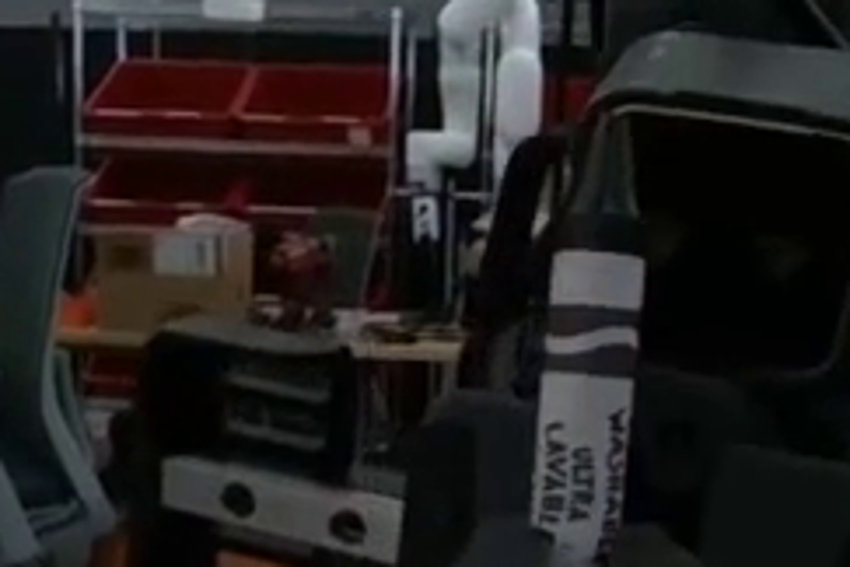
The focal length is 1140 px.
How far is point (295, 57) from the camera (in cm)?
433.6
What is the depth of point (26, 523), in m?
2.05
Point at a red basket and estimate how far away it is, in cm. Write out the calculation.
Pixel: (162, 96)
Opposite edges: (89, 99), (239, 99)
Apparent size = 239 − 89 = 150 px
Actual size ≈ 50.5 cm
Depth = focal length × actual size / apparent size = 1140 × 50.5 / 150 = 383.8 cm
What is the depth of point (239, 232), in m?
2.67
